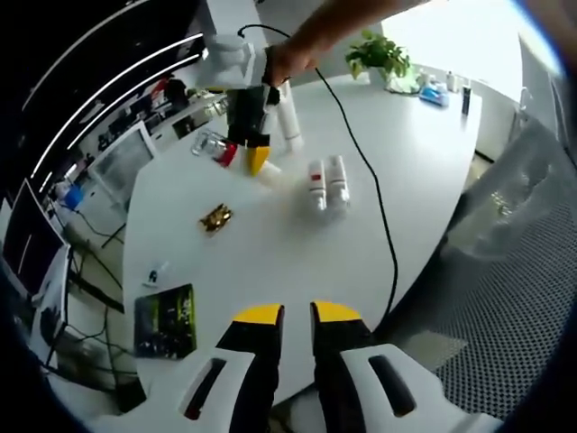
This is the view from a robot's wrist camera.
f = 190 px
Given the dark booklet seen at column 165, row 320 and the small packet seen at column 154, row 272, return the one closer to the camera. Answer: dark booklet
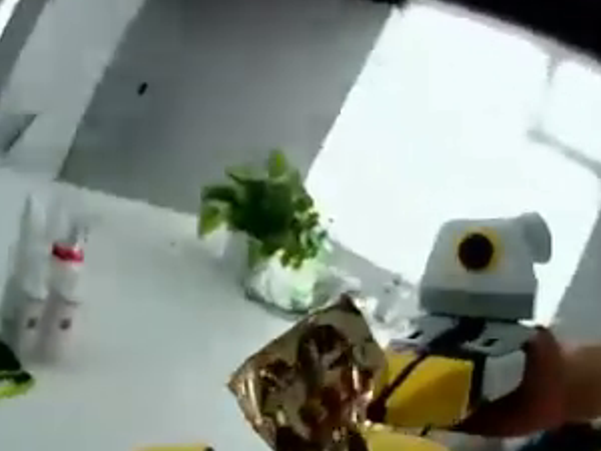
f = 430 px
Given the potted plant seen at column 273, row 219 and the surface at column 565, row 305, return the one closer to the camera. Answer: potted plant seen at column 273, row 219
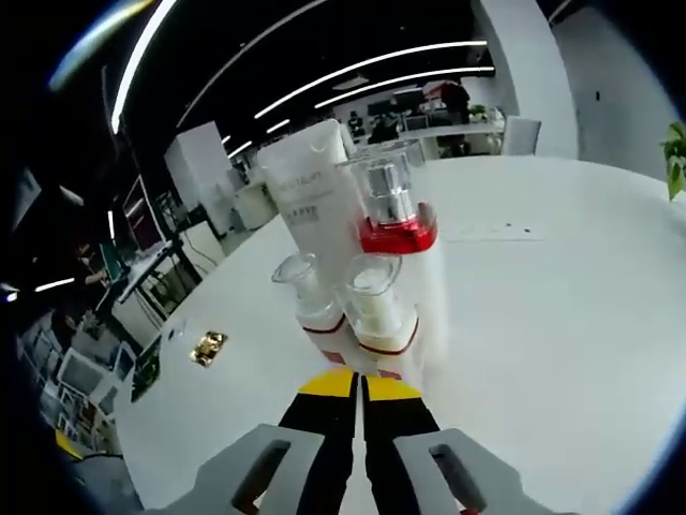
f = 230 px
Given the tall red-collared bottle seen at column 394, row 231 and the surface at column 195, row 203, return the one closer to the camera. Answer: tall red-collared bottle seen at column 394, row 231
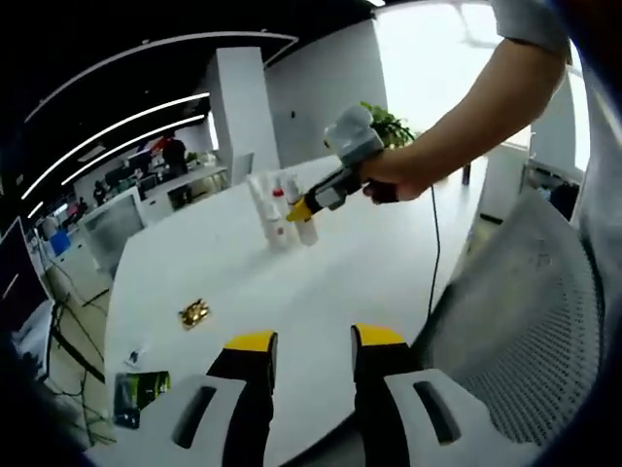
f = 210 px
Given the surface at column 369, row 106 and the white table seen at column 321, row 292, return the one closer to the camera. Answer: white table seen at column 321, row 292
